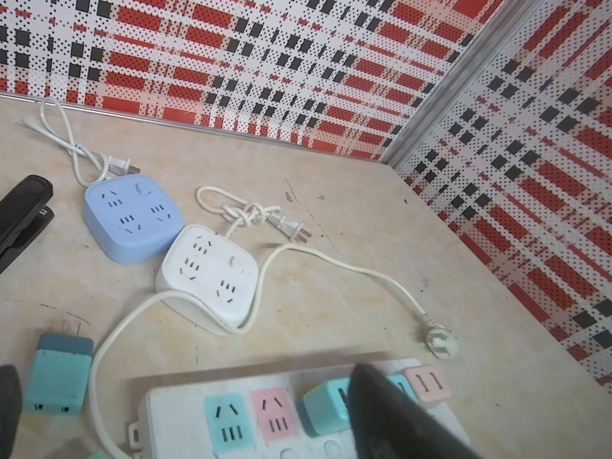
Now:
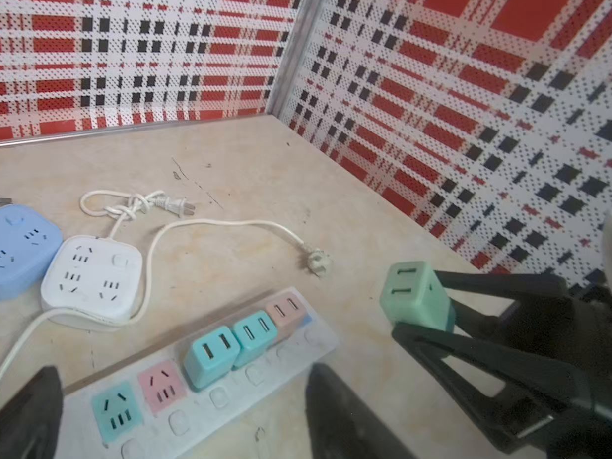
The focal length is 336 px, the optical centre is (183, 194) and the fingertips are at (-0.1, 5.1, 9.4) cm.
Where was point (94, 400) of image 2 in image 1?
[206, 401]
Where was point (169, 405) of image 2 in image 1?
[282, 439]
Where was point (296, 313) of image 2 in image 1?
[439, 393]
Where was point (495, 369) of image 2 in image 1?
out of view
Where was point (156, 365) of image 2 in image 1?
[269, 390]
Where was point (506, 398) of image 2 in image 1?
out of view
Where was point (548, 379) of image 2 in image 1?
out of view
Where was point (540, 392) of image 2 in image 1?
out of view
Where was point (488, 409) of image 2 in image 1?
out of view
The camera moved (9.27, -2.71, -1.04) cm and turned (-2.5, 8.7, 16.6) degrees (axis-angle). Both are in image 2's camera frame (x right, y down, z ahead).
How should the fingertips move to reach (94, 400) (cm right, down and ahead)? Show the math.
Match in image 1: (206, 401)
Lens distortion: small
Without the rotation = (206, 401) rotated by (2.5, -8.7, -16.6) degrees = (210, 372)
Parallax in x = 210 − 94 = 116 px
Pixels from centre = 210 − 183 = 27 px
Depth = (focal length × move right − pixels from centre × move ahead) ÷ parallax = (336 × 9.27 − 27 × (-1.04)) ÷ 116 = (3114.72 − (-28.08)) ÷ 116 = 3142.8 ÷ 116 = 27.1 cm
Right of the camera ≈ -7.3 cm
Down from the camera ≈ 15.6 cm
Offset = (right, down, depth) − fingertips = (-7.3, 15.6, 27.1) − (-0.1, 5.1, 9.4) = (-7.2, 10.5, 17.7) cm
Would the fingertips close on that exact spot? no
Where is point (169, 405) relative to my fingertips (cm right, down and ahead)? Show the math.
Match in image 1: (282, 439)
Lens distortion: small
Without the rotation = (282, 439) rotated by (2.5, -8.7, -16.6) degrees = (286, 379)
Parallax in x = 286 − 169 = 117 px
Pixels from centre = 286 − 183 = 103 px
Depth = (focal length × move right − pixels from centre × move ahead) ÷ parallax = (336 × 9.27 − 103 × (-1.04)) ÷ 117 = (3114.72 − (-107.12)) ÷ 117 = 3221.84 ÷ 117 = 27.5 cm
Right of the camera ≈ -1.2 cm
Down from the camera ≈ 16.2 cm
Offset = (right, down, depth) − fingertips = (-1.2, 16.2, 27.5) − (-0.1, 5.1, 9.4) = (-1.1, 11.1, 18.1) cm
Would the fingertips close on that exact spot? no
